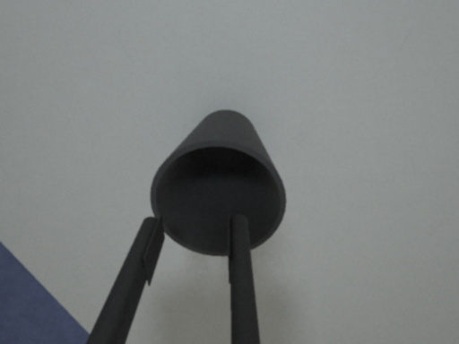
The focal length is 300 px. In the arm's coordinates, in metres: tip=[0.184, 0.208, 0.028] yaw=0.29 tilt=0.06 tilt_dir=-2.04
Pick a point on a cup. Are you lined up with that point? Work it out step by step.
Cup: pixel (218, 185)
Spot straight below the gripper: (217, 129)
Error right in the picture ≈ 0.001 m
Error up in the picture ≈ -0.035 m
Picture right, in the arm's axes = (cos(yaw), sin(yaw)) = (cos(0.29), sin(0.29)) = (0.958, 0.286)
Picture up, in the arm's axes = (-sin(yaw), cos(yaw)) = (-0.286, 0.958)
Move = error right * picture right + error up * picture up = 0.001 * (0.958, 0.286) + (-0.035) * (-0.286, 0.958) = (0.011, -0.033) m
Target = tip + move = (0.184, 0.208) + (0.011, -0.033) = (0.195, 0.175) m
Length of the move = sqrt(0.011^2 + (-0.033)^2) = 0.035 m
Lined up (within 0.02 m)? 0.035 >= 0.02, so no
